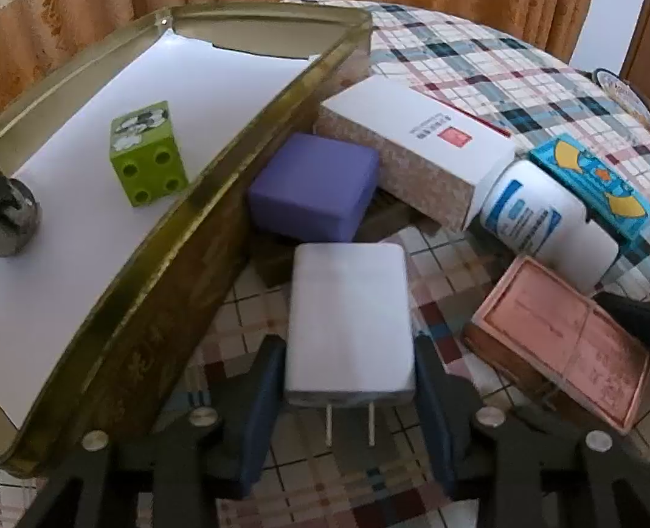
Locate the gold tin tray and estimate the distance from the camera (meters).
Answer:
[260,129], 0.126 meters

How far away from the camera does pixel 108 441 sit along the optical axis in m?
0.067

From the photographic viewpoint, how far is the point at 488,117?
20.8cm

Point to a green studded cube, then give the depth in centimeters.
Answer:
[148, 154], 14.5 centimeters

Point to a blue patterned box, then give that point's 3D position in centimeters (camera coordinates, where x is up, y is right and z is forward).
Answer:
[591,181], at (3.6, 11.9, 13.2)

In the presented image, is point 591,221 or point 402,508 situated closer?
point 402,508

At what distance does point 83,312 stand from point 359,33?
0.651 ft

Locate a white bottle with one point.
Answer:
(546,221)

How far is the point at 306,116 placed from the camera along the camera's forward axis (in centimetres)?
14.8

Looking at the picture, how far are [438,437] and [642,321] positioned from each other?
96mm

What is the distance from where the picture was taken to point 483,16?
2.012 feet

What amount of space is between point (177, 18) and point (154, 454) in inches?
12.83

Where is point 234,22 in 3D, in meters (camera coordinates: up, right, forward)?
(0.189, -0.075, 0.243)

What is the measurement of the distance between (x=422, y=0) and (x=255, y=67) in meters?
0.543

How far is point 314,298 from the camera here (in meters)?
0.115

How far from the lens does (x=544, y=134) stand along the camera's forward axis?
0.642 feet

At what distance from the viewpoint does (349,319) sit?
0.110m

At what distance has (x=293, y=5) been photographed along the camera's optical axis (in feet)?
0.708

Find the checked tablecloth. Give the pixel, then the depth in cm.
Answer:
(479, 93), 22.4 cm

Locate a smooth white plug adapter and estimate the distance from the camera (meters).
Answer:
[351,318], 0.110 meters

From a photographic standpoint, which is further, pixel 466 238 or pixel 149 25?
pixel 149 25

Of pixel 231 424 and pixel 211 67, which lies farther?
pixel 211 67

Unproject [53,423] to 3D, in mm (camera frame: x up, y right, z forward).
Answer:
(-39, -67, 67)
